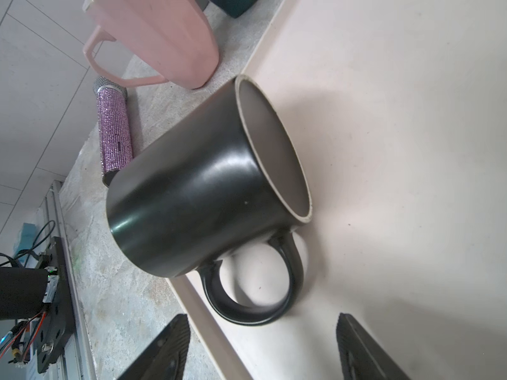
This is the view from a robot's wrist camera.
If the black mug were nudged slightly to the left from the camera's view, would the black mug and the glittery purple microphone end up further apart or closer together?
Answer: closer together
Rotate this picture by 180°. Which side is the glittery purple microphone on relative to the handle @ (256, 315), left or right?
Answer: right
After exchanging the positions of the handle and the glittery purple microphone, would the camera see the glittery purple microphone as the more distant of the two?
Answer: no
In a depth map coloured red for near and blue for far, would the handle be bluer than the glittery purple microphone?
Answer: no
